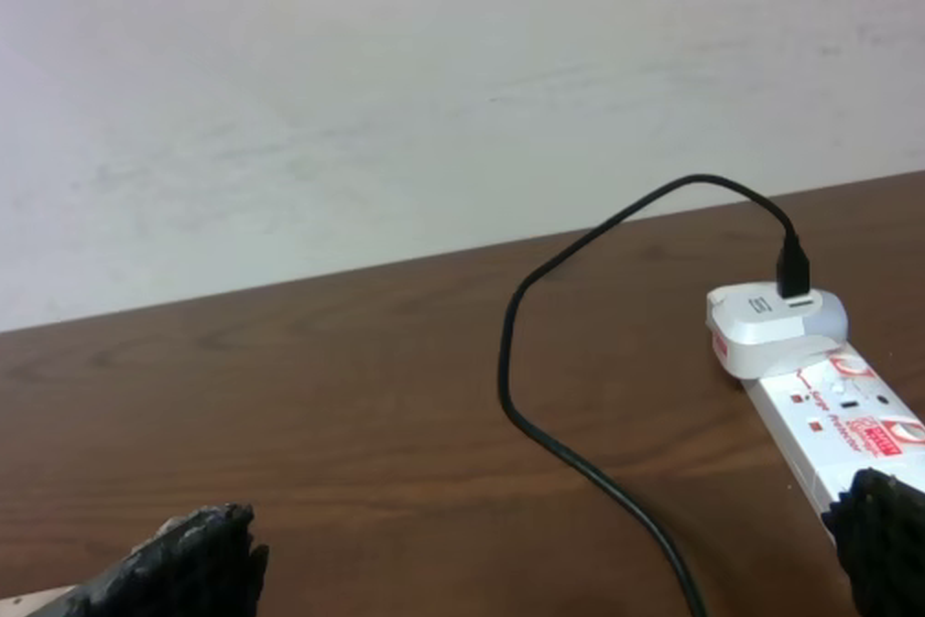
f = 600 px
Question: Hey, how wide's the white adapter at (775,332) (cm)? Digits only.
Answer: 7.1

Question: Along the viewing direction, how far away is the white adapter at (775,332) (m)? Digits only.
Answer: 0.325

